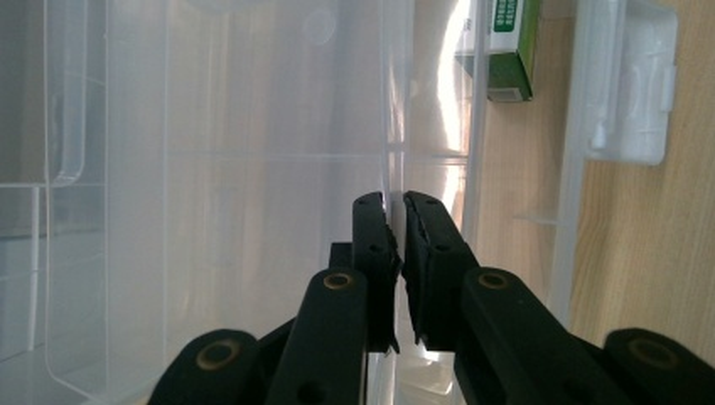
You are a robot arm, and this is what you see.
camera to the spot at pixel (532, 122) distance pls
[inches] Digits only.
9.3
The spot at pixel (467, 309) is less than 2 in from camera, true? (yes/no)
No
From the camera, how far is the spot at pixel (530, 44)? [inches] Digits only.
7.6
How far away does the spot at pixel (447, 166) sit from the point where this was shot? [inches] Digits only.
10.1
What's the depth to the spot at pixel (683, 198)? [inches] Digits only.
7.9
